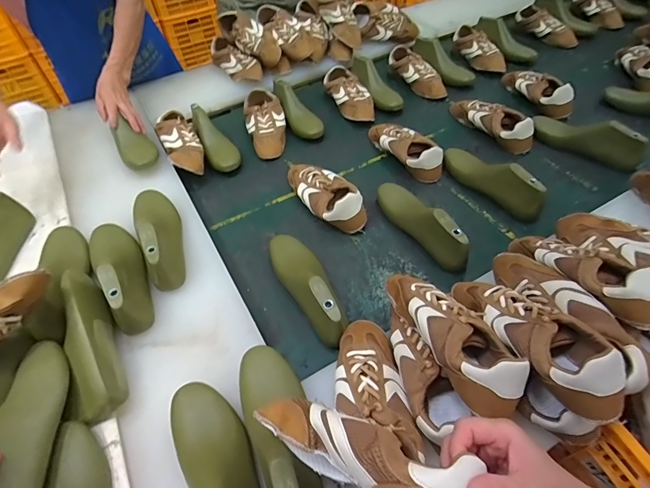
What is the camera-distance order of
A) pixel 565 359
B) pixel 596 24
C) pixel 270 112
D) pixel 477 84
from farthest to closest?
pixel 596 24, pixel 477 84, pixel 270 112, pixel 565 359

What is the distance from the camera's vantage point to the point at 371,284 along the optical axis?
2.362ft

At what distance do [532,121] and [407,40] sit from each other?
1.737ft

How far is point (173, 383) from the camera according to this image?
0.565 metres

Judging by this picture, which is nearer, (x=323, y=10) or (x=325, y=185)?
(x=325, y=185)

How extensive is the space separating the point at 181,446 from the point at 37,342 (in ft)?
0.963

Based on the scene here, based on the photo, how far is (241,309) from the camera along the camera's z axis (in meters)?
0.650

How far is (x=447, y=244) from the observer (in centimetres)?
70.1

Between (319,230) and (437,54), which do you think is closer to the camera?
(319,230)

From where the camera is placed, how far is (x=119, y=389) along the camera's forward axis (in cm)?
54.0

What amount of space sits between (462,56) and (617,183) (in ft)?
2.213

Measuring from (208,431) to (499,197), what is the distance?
724 millimetres

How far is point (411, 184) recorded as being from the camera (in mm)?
908

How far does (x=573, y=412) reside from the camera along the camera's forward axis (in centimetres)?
43.7

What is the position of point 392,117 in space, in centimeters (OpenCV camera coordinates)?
(19.9, -37.0, 110.7)

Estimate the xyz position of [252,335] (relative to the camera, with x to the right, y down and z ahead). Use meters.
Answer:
(-0.118, 0.150, 0.619)

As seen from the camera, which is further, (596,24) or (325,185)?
(596,24)

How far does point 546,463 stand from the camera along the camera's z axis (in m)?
0.295

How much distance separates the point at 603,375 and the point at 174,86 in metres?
1.254

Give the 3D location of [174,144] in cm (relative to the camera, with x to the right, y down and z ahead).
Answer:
(-36.5, -24.1, 91.5)

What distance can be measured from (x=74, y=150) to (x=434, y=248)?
2.993 ft

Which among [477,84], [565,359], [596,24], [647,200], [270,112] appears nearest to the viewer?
[565,359]

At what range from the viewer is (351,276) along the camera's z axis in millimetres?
735
